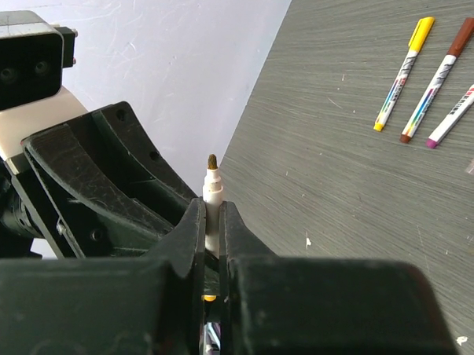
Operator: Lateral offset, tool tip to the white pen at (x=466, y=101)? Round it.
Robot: right: 24 centimeters
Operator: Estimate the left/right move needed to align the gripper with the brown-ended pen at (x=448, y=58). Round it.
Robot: right: 25 centimeters
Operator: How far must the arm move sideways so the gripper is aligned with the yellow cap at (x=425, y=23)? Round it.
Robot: right: 24 centimeters
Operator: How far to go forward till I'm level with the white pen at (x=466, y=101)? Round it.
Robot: about 16 centimeters
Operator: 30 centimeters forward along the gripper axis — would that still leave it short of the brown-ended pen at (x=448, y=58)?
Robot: no
